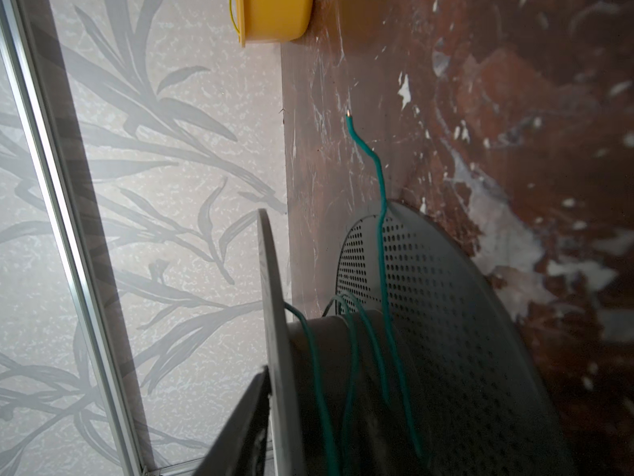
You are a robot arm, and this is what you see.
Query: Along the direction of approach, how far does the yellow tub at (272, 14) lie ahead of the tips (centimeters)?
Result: Along the gripper's pointing direction, the yellow tub at (272, 14) lies ahead of the fingertips by 22.4 centimeters.
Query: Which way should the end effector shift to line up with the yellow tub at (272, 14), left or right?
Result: Relative to the end effector, the yellow tub at (272, 14) falls on the left.
